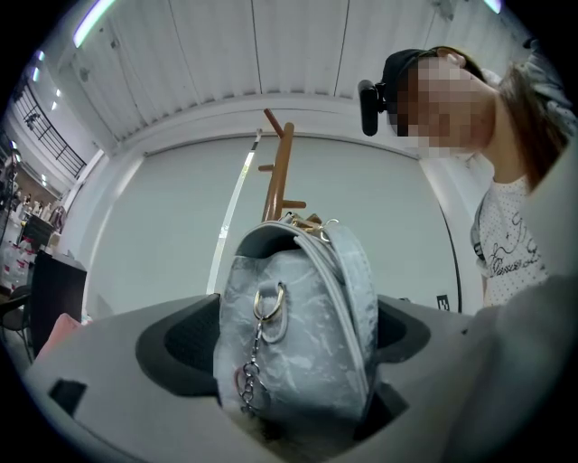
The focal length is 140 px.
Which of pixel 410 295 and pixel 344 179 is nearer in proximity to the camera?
pixel 410 295

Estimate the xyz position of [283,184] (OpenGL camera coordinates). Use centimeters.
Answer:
(-1.3, 9.0, -25.6)

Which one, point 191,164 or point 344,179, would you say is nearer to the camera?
point 344,179

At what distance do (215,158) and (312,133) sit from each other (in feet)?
2.97

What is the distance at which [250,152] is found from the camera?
103.0 centimetres

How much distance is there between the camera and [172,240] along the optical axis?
70.6cm

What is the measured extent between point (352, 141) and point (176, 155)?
5.990 feet

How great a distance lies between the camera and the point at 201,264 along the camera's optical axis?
2.121ft

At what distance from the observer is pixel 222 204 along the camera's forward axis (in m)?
0.81

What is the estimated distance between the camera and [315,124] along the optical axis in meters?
1.06

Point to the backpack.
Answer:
(302,299)

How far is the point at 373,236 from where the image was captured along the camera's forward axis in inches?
27.96

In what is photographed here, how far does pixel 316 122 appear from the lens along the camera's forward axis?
1.05 metres

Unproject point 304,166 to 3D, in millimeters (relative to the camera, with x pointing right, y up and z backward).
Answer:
(108, 466, -942)

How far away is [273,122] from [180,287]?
857 mm

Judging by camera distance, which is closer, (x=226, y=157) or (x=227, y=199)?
(x=227, y=199)

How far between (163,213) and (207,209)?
16.20 inches

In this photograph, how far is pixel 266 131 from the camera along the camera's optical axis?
1.12 metres
